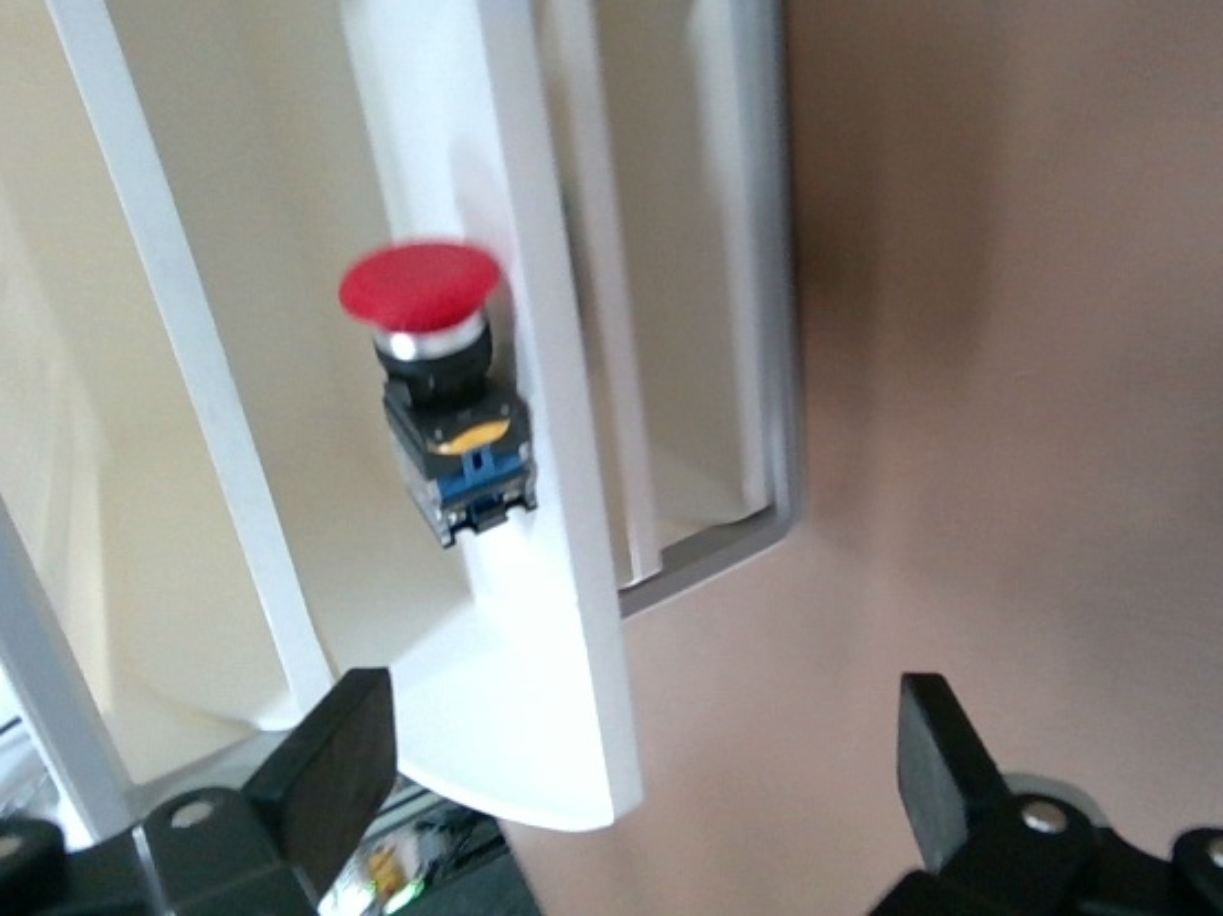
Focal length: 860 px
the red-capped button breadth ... 0.039 metres
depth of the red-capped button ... 0.215 metres
